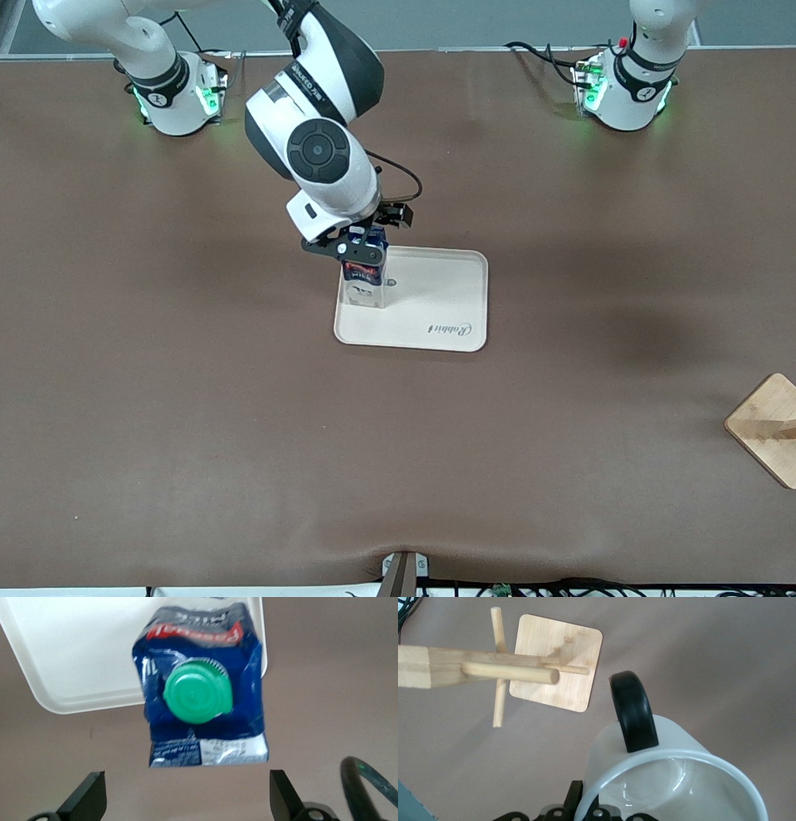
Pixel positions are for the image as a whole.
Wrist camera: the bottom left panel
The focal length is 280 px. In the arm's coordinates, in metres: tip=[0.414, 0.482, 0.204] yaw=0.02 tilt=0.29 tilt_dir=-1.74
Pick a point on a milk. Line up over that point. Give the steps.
Milk: at (204, 715)
Spot straight below the gripper: (204, 659)
Offset right in the image: about 0.011 m
Offset up in the image: about 0.045 m (as if seen from straight overhead; perspective puts the point's pixel below the landing spot)
Image right, in the arm's axes = (cos(yaw), sin(yaw)) = (cos(0.02), sin(0.02)) = (1.000, 0.020)
Image up, in the arm's axes = (-sin(yaw), cos(yaw)) = (-0.020, 1.000)
Move = offset right * image right + offset up * image up = 0.011 * (1.000, 0.020) + 0.045 * (-0.020, 1.000) = (0.010, 0.045) m
New position = tip + move = (0.414, 0.482) + (0.010, 0.045) = (0.424, 0.527) m
Distance to move = sqrt(0.010^2 + 0.045^2) = 0.046 m
Lined up before the move (within 0.02 m)? 0.046 >= 0.02, so no
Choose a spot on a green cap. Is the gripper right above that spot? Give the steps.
Green cap: at (198, 690)
Spot straight below the gripper: (204, 659)
Offset right in the image: about 0.007 m (as if seen from straight overhead; perspective puts the point's pixel left of the landing spot)
Offset up in the image: about 0.058 m (as if seen from straight overhead; perspective puts the point's pixel below the landing spot)
Image right, in the arm's axes = (cos(yaw), sin(yaw)) = (cos(0.02), sin(0.02)) = (1.000, 0.020)
Image up, in the arm's axes = (-sin(yaw), cos(yaw)) = (-0.020, 1.000)
Move = offset right * image right + offset up * image up = 0.007 * (1.000, 0.020) + 0.058 * (-0.020, 1.000) = (0.006, 0.058) m
New position = tip + move = (0.414, 0.482) + (0.006, 0.058) = (0.420, 0.540) m
Distance to move = sqrt(0.006^2 + 0.058^2) = 0.058 m
Lined up (within 0.02 m)? 0.058 >= 0.02, so no
